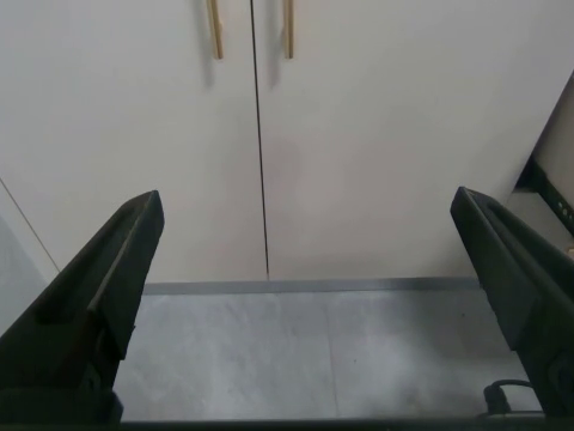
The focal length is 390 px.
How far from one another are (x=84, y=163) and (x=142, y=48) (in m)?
0.200

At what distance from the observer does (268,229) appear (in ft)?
2.127

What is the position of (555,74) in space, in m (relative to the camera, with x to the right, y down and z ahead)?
(0.334, -0.175, 0.487)

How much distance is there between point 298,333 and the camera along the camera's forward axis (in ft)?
2.574

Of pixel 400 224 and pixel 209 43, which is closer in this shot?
pixel 209 43

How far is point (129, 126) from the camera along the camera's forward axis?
510mm

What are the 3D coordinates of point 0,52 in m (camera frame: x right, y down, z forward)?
(-0.330, -0.188, 0.440)

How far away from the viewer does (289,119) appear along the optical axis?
0.512 metres

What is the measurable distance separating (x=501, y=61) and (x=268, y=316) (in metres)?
0.599

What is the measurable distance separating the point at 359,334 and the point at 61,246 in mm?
580

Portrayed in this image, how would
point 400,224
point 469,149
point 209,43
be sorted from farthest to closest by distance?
point 400,224 > point 469,149 > point 209,43

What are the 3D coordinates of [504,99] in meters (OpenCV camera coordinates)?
(0.282, -0.150, 0.508)

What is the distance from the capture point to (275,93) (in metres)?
0.487

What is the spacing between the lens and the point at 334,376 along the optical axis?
2.393 ft

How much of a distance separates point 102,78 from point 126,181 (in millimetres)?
157

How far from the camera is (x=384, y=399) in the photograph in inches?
27.64

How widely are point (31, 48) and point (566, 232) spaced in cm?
75.8

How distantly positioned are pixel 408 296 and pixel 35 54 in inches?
30.65

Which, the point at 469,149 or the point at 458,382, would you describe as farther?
the point at 458,382

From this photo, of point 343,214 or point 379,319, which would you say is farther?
point 379,319

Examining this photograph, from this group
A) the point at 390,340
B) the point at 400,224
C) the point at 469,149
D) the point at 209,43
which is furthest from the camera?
the point at 390,340

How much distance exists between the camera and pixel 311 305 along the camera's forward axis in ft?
2.708

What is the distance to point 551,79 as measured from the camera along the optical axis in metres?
0.491
